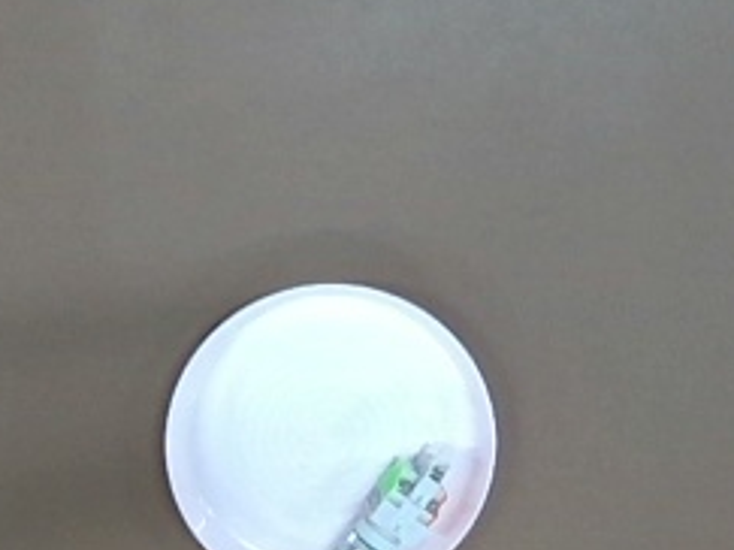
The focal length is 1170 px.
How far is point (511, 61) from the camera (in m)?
0.628
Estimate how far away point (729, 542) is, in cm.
67.7
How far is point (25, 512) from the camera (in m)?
0.683
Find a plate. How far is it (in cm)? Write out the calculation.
Position in the image: (321, 382)
Endpoints: (167, 444), (493, 444)
Apparent size = 493 - 167 = 326 px
True size ≈ 18.3 cm
Distance = focal length × true size / apparent size = 1170 × 18.3 / 326 = 65.7 cm
